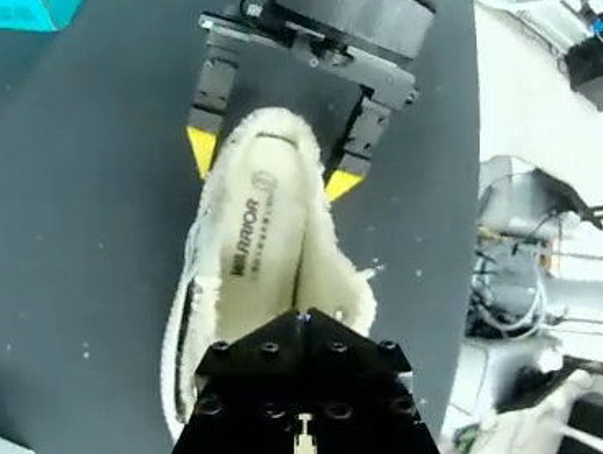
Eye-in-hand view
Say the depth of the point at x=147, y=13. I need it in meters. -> 0.230 m
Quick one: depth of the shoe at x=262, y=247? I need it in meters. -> 0.228 m
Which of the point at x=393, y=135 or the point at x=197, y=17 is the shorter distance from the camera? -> The point at x=197, y=17
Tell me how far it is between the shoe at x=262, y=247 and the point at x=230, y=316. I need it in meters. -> 0.051 m
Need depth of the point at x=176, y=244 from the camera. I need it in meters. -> 0.236 m
